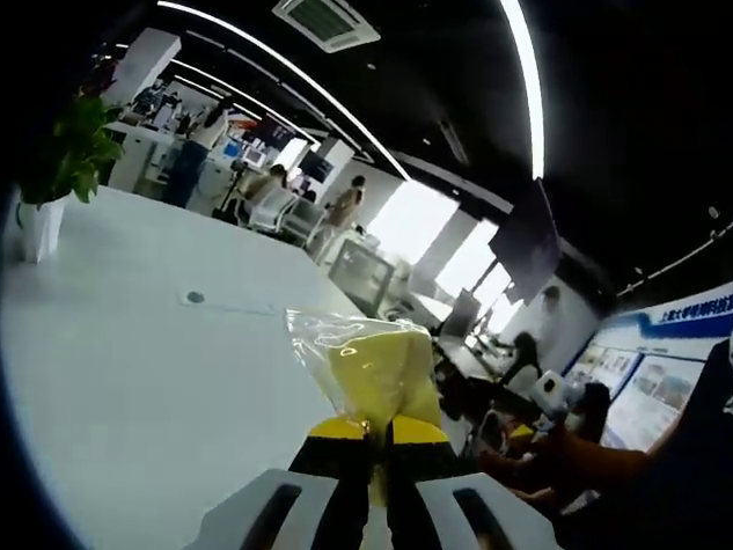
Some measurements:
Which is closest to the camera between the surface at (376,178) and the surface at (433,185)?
The surface at (433,185)

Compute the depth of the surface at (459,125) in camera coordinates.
2.52 metres

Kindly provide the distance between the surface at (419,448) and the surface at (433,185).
5.30 metres

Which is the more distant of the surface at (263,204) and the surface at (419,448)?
The surface at (263,204)

